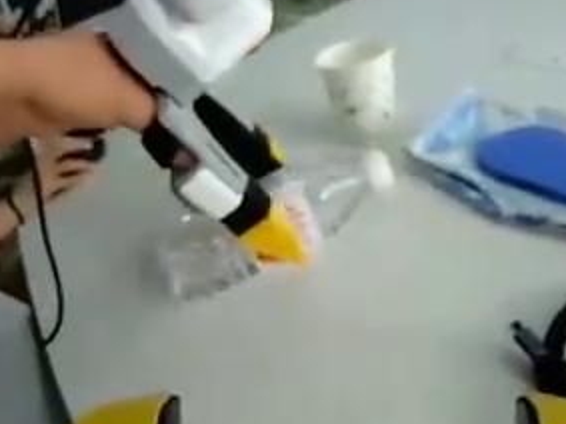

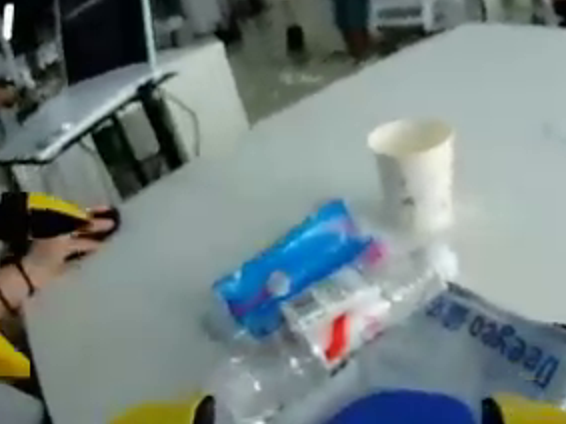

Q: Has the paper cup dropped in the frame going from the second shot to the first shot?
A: No.
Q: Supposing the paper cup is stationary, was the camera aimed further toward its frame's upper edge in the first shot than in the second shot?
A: No.
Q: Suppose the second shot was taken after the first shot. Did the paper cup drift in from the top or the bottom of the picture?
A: The top.
